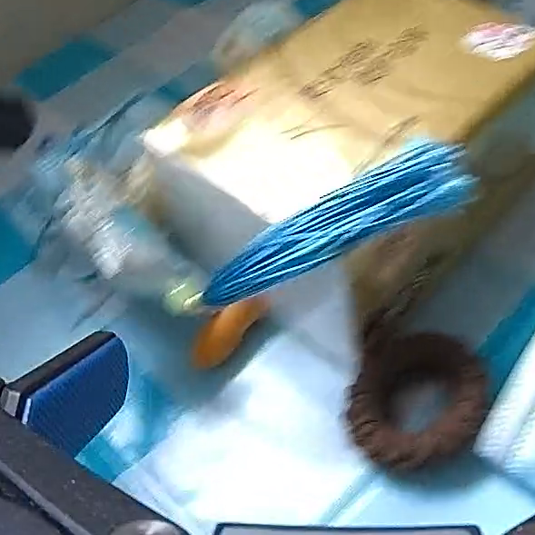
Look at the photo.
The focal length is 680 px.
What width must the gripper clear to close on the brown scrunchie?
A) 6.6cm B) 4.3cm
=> B)
